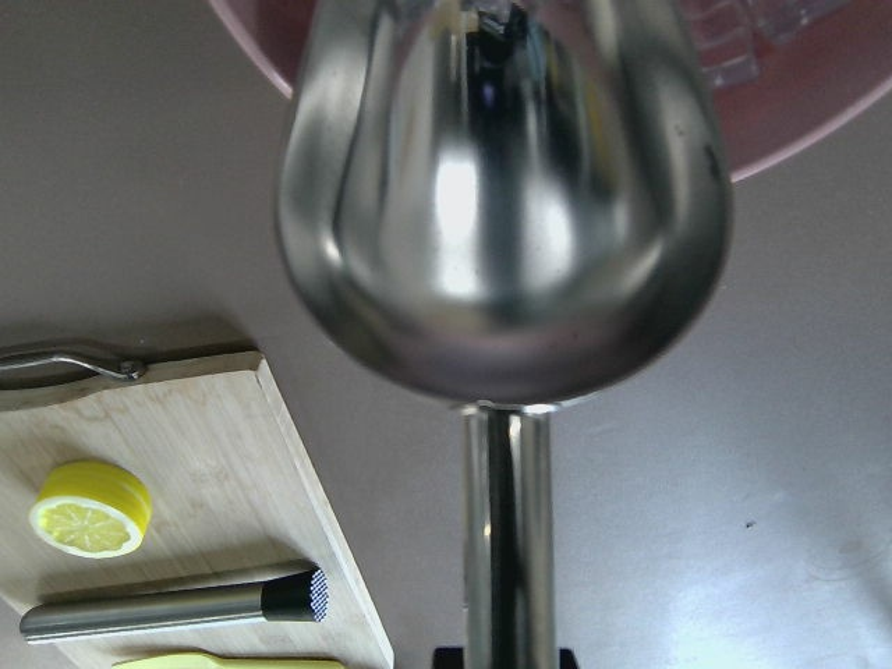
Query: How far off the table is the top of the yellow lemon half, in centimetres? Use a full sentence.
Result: Measured up from the table, the highest point of the yellow lemon half is at 4.0 centimeters.
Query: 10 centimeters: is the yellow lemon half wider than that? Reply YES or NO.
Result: NO
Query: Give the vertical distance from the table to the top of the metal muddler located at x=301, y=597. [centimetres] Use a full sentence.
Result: The top of the metal muddler located at x=301, y=597 is 4.5 centimeters above the table.
